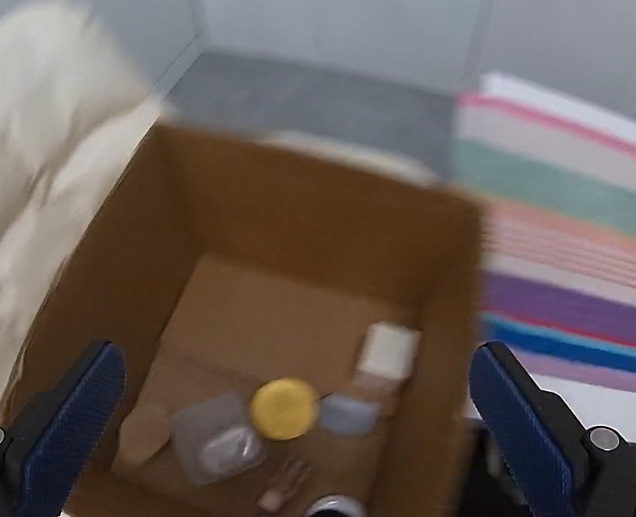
Estimate the true distance between the striped cloth at (x=614, y=255) and the small bottle at (x=350, y=414). A rough figure will do. Answer in a sentence. My estimate is 16 in.
Give the 3D distance separating the cardboard box at (x=298, y=197) and the small carton at (x=389, y=352). A rough figure will do. Tell me briefly. Best guess: 7 in.
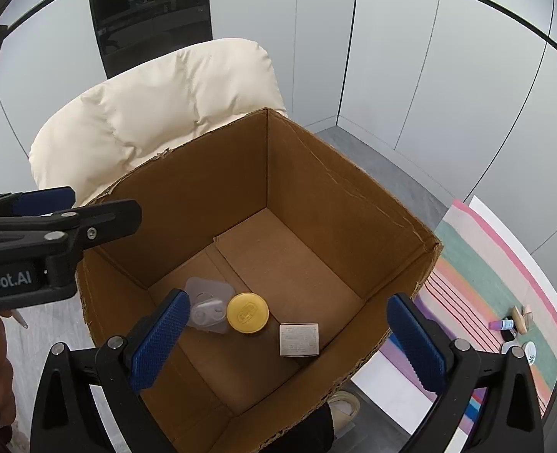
Estimate the true distance between the open brown cardboard box at (x=316, y=167) and the point at (x=381, y=230). A rough figure will do. Answer in a sentence. My estimate is 4 in.
Give the 3D distance separating the point at (x=232, y=183) and the point at (x=174, y=404). A rough figure will do. Tell me briefly. Best guess: 12 in.
